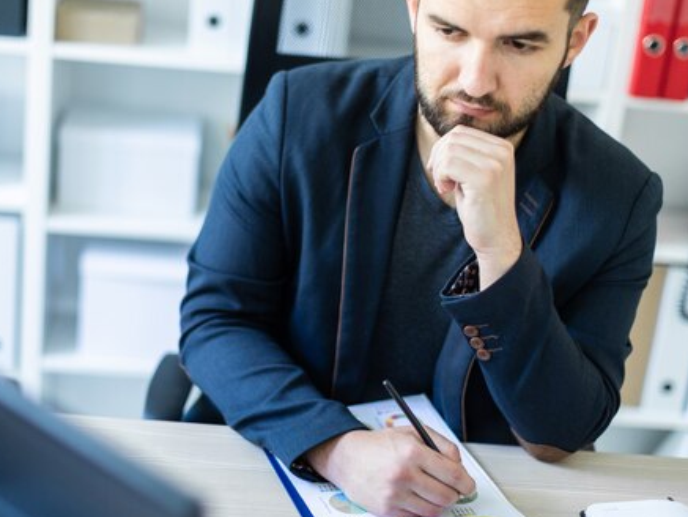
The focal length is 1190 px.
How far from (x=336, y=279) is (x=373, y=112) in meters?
0.22

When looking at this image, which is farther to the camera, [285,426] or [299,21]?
[299,21]

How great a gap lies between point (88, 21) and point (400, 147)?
111 cm

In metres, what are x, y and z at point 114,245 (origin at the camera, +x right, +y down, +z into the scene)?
(-0.50, -0.03, 2.57)

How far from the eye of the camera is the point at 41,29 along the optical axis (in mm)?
2309

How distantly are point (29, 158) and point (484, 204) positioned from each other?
4.42ft

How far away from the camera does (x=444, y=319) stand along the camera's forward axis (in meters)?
1.53

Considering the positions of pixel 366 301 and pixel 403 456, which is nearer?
pixel 403 456

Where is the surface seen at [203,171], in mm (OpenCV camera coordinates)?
(-322, -201, 2732)

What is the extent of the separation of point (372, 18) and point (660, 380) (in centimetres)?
127

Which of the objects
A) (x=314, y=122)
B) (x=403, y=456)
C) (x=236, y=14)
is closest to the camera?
(x=403, y=456)

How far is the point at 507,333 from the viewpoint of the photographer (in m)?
1.31

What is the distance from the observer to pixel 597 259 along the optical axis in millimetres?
1461

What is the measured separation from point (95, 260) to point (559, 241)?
1.28 metres

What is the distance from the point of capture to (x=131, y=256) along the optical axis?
2.51 metres

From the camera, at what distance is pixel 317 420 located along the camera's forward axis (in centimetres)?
127

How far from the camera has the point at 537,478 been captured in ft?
4.29

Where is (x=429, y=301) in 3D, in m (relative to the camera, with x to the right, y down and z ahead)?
(0.11, 0.06, 1.53)

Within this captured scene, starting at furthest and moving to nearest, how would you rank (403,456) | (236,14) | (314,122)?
(236,14), (314,122), (403,456)

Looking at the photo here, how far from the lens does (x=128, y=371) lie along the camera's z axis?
254 cm

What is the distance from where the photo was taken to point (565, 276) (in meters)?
1.46

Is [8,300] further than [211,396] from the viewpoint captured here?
Yes

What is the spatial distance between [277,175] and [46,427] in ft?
3.31
